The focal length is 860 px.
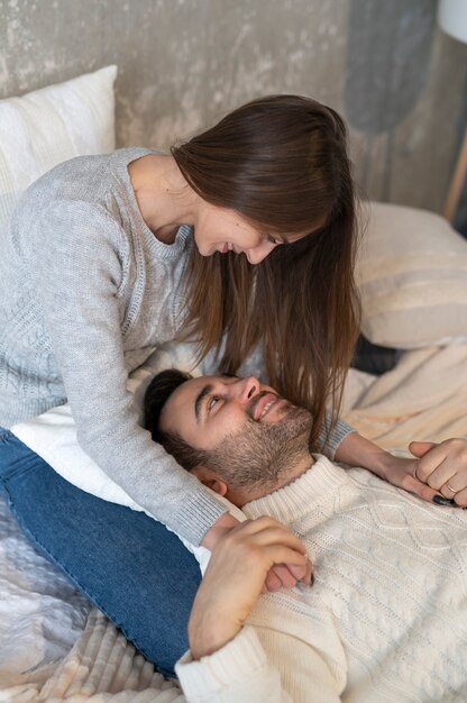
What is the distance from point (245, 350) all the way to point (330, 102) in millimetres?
1189

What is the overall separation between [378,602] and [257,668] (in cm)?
26

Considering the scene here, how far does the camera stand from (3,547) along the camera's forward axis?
144 centimetres

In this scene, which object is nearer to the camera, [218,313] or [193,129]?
[218,313]

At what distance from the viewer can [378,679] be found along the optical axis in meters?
1.20

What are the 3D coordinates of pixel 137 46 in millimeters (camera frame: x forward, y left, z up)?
(1881, 209, 664)

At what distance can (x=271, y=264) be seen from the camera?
4.94ft

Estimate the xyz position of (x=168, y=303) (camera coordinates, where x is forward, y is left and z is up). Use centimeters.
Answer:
(153, 11, 8)

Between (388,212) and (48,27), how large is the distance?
3.12 feet

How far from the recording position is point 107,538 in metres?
1.37

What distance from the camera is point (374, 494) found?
141 centimetres

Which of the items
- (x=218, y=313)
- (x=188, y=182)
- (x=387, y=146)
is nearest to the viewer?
(x=188, y=182)

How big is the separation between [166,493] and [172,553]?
129mm

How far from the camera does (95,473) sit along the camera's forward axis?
4.56ft

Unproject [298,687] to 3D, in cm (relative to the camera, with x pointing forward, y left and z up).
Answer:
(112, -8, -43)

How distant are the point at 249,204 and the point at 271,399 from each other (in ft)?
1.27

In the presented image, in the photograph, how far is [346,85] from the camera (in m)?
2.54

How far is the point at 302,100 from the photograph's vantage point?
124 centimetres

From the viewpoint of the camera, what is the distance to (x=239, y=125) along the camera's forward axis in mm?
1205

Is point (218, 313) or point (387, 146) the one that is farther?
point (387, 146)

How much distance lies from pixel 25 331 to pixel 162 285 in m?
0.24

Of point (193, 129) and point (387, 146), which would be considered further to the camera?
point (387, 146)

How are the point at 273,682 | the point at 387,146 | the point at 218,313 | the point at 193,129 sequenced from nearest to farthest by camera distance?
1. the point at 273,682
2. the point at 218,313
3. the point at 193,129
4. the point at 387,146
